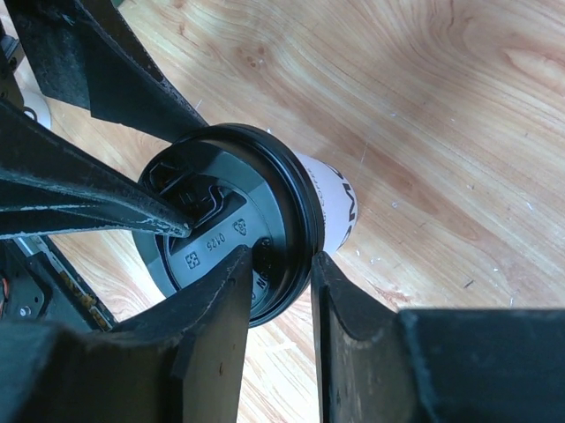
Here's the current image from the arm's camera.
Report the depth value at the spot at (33, 91).
A. 121 mm
B. 178 mm
C. 382 mm
D. 260 mm
C
I'm trying to figure out if the spot at (301, 236) or the spot at (246, 77) is closer to the camera. Which?
A. the spot at (301, 236)
B. the spot at (246, 77)
A
How far off is the spot at (44, 279) from whoever took this picture?
A. 416 mm
B. 200 mm
C. 864 mm
D. 1795 mm
A
If you measured from the camera, would the spot at (532, 217) or the spot at (5, 80) be closer?
A. the spot at (5, 80)
B. the spot at (532, 217)
A
If I'm looking through this camera, how far away is the spot at (503, 106)?
A. 393 mm
B. 207 mm
B
Next, the distance between the spot at (33, 91) and the spot at (503, 106).
A. 636 mm
B. 415 mm
B
Could you tell me how far apart the spot at (301, 236) and the spot at (5, 80) really are?
A. 76 mm
B. 126 mm
B
